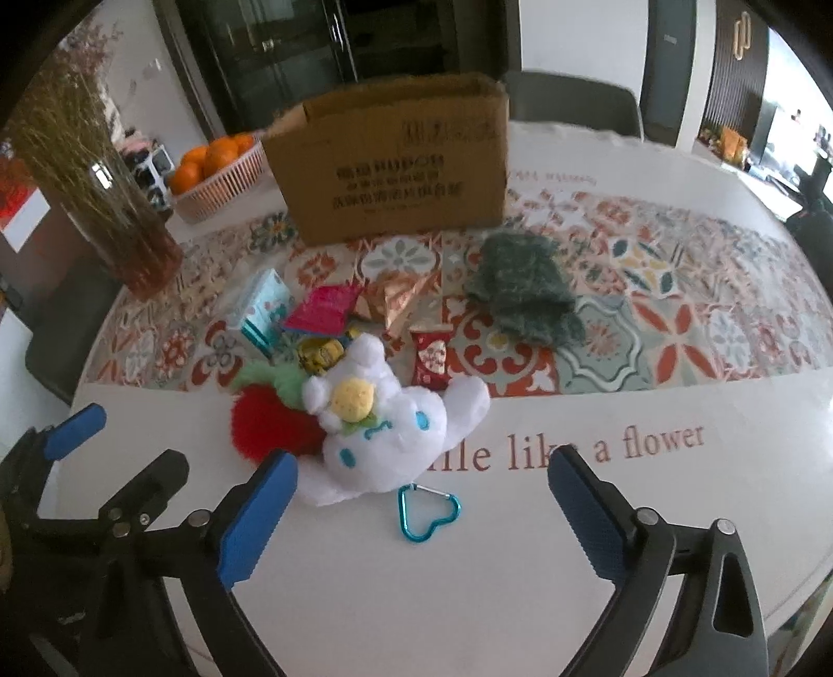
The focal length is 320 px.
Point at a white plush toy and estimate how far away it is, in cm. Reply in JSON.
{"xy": [389, 431], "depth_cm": 18.0}
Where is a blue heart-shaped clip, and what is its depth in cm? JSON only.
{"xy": [452, 499], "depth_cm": 20.2}
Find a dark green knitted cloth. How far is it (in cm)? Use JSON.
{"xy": [519, 280], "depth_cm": 25.4}
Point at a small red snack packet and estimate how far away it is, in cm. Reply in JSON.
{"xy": [322, 313], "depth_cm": 25.6}
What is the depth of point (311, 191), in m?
0.28
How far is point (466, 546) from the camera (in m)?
0.19
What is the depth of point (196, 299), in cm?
35.1
